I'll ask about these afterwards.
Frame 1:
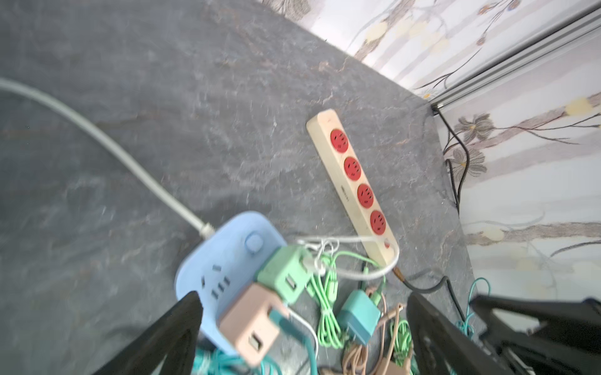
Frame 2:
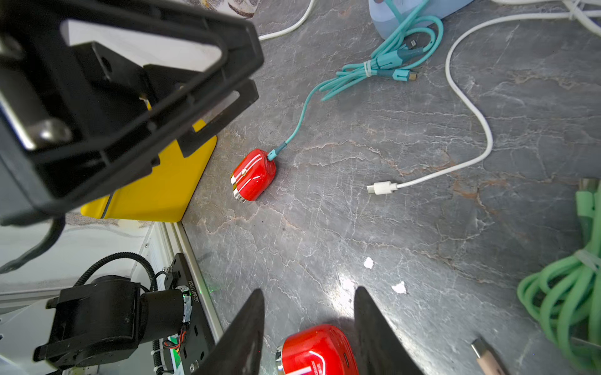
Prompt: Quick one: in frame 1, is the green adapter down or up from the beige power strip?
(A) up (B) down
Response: B

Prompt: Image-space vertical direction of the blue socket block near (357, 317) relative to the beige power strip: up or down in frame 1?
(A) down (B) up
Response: A

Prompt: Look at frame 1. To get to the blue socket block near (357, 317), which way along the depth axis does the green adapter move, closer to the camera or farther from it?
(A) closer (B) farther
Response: B

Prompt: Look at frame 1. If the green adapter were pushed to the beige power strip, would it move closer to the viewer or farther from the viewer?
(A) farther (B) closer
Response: A

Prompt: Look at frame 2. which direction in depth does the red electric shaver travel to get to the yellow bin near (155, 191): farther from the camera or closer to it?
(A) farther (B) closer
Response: A

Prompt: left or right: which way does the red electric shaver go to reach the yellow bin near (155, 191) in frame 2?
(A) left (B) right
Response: A

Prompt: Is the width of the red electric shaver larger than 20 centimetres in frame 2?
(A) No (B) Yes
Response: A

